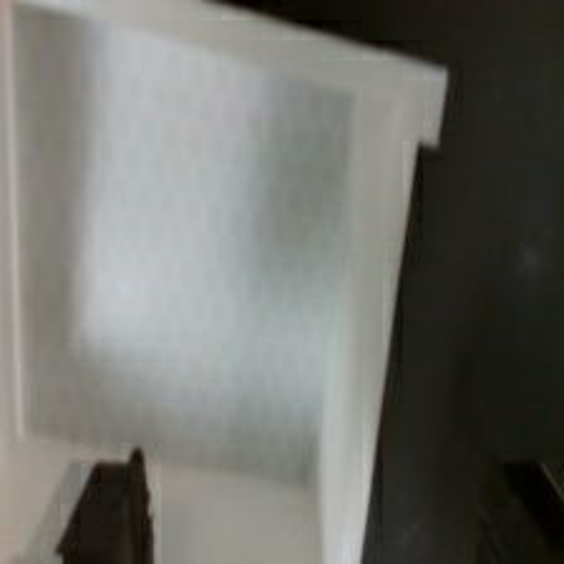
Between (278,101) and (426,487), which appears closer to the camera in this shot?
(278,101)

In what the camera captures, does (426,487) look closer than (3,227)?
No

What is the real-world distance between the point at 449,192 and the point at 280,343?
0.058 metres

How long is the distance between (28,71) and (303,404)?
0.098 meters

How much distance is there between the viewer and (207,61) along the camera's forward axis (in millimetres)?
113

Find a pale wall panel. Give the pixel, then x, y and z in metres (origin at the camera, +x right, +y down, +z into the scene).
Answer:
(227, 240), at (-0.018, -0.006, 0.122)

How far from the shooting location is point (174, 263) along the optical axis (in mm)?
123

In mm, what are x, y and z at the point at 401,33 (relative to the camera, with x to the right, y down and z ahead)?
(33, -39, 113)

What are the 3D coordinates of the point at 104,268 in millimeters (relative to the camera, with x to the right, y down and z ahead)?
(-56, -2, 122)

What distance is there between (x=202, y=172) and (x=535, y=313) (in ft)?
0.356

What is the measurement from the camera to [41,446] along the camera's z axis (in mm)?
130

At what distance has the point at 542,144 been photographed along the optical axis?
0.120 meters

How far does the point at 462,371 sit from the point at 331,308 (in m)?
0.046

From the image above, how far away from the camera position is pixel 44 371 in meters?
0.126

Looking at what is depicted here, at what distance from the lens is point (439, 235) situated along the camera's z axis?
0.405 ft

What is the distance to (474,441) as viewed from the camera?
13.6 cm

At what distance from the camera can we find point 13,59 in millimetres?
111
